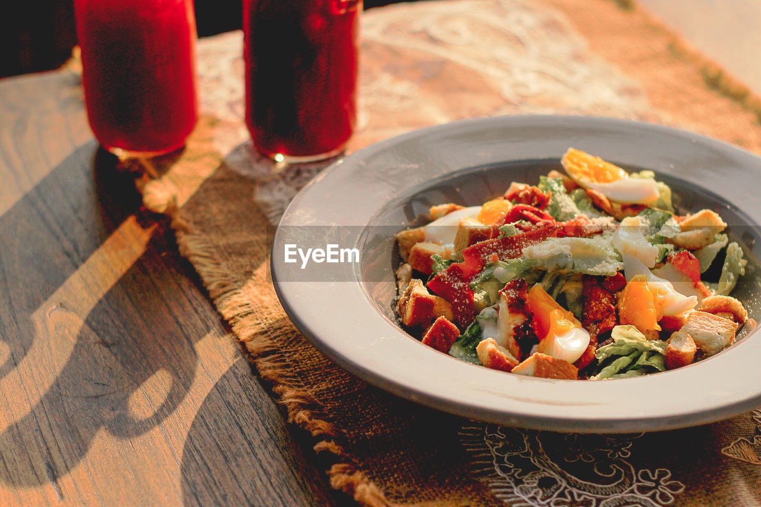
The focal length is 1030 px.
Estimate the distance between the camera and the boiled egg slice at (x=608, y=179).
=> 22.7 in
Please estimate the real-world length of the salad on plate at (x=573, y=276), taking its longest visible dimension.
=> 6.6 in
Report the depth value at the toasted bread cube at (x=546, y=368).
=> 17.5 in
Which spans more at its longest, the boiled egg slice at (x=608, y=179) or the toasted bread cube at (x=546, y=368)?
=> the boiled egg slice
